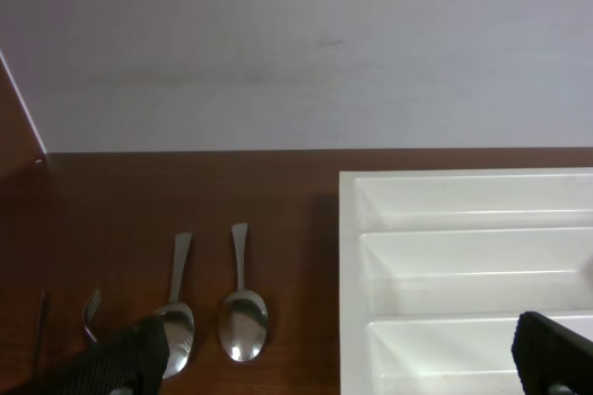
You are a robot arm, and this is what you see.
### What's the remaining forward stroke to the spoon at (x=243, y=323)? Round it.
approx. 15 centimetres

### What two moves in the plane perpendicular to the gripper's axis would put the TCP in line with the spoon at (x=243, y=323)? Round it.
left: 8 centimetres / down: 14 centimetres

